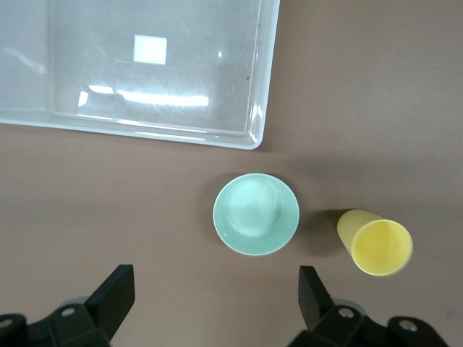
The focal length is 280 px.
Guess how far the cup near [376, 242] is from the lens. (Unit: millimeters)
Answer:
The camera is 402 mm from the cup near [376, 242].
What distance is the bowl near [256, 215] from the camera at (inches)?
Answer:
Somewhere near 17.0 in.
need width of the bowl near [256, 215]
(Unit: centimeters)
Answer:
I'd estimate 12.5 cm.
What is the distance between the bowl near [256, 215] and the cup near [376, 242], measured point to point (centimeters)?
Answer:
Just about 17.8 cm.
